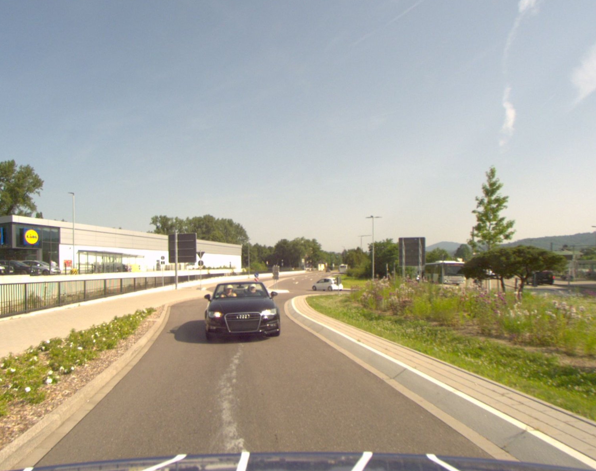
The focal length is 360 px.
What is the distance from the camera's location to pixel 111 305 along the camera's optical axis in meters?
17.6

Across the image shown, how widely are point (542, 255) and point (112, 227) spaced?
54.6m

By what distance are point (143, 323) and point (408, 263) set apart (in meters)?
40.6

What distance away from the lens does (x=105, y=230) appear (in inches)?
2035

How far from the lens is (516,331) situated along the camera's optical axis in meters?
7.54

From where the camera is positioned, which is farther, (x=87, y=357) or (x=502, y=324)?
(x=502, y=324)

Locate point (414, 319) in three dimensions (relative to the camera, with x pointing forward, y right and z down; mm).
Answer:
(10927, 3285, 2490)

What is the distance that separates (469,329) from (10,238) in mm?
46970

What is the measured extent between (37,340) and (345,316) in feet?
33.2

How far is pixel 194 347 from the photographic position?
7.93 m

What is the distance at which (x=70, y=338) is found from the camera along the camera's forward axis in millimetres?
8195

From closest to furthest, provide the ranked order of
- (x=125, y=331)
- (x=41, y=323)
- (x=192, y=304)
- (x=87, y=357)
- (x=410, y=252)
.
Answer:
(x=87, y=357) → (x=125, y=331) → (x=41, y=323) → (x=192, y=304) → (x=410, y=252)

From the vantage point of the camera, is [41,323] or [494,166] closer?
[41,323]

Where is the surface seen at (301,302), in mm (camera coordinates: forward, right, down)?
(17936, 87, 3331)

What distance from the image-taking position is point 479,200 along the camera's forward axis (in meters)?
20.4

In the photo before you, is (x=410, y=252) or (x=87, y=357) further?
(x=410, y=252)

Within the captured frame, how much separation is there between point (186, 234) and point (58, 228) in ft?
73.3

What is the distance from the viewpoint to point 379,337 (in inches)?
335

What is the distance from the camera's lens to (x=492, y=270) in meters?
13.5

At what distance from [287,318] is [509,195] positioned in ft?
45.1

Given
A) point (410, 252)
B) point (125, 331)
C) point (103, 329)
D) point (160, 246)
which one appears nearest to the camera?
point (125, 331)

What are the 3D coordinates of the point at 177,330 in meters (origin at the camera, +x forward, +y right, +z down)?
(10.45, -3.74, 2.91)

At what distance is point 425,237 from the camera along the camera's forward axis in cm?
4750
